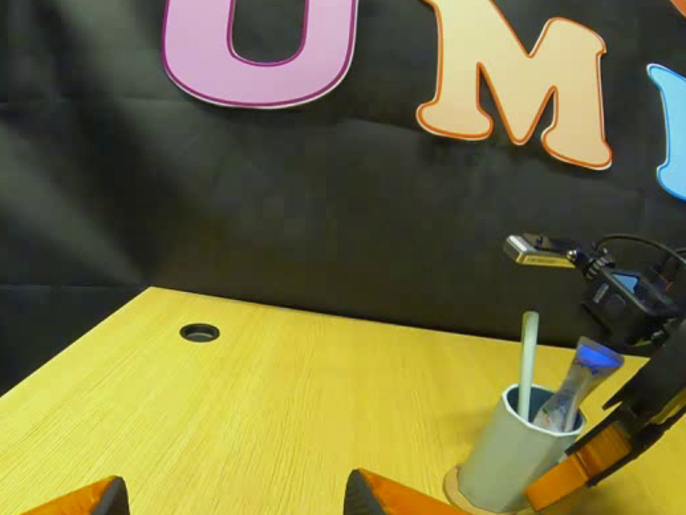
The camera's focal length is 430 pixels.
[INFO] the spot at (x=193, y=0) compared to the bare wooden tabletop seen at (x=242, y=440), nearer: The bare wooden tabletop seen at (x=242, y=440)
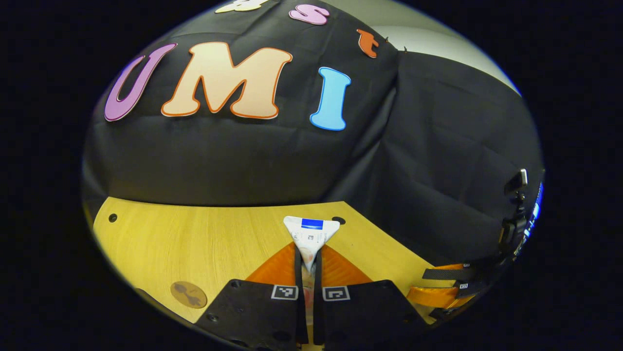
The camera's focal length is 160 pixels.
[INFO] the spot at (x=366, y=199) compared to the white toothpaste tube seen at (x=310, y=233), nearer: The white toothpaste tube seen at (x=310, y=233)
